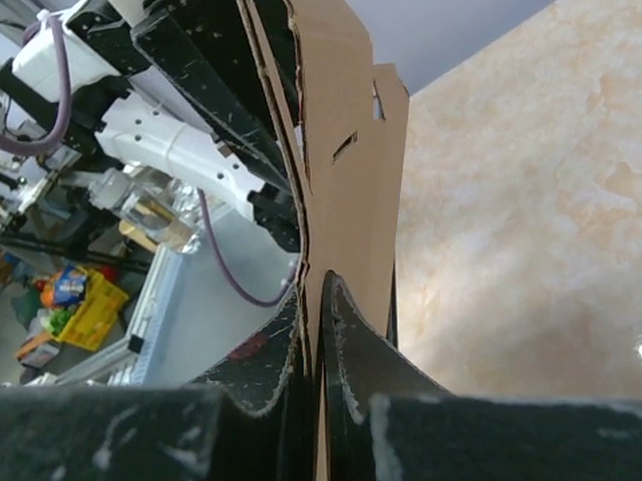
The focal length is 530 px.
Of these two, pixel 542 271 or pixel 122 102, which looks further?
pixel 122 102

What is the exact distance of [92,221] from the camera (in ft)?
10.110

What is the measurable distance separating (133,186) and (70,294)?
2518 millimetres

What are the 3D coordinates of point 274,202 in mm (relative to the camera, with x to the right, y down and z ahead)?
(-48, -40, 549)

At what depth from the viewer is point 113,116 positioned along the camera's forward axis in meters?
0.563

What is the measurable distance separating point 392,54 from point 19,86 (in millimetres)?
501

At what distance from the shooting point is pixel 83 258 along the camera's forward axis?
3150mm

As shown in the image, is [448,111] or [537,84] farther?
[448,111]

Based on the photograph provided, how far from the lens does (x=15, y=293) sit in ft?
13.363

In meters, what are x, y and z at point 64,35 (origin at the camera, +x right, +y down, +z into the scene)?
(-0.202, -0.162, 0.406)

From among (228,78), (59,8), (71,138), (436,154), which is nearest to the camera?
(228,78)

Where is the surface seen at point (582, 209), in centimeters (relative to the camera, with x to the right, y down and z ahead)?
(23.1, -2.8, 45.5)

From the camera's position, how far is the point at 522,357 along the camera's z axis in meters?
0.422

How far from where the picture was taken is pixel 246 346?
3.74 inches

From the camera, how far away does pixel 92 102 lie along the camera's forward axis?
55.2 centimetres

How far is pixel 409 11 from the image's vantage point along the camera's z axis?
724 mm

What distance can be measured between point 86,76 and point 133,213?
0.507 meters

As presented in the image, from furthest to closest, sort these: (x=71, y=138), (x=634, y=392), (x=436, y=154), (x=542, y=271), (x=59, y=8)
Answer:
(x=59, y=8) > (x=436, y=154) > (x=71, y=138) > (x=542, y=271) > (x=634, y=392)

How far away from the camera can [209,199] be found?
1023 mm

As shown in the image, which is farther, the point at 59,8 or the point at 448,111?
the point at 59,8

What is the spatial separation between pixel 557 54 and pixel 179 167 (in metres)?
0.449

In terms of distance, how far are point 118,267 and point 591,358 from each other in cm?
329.3
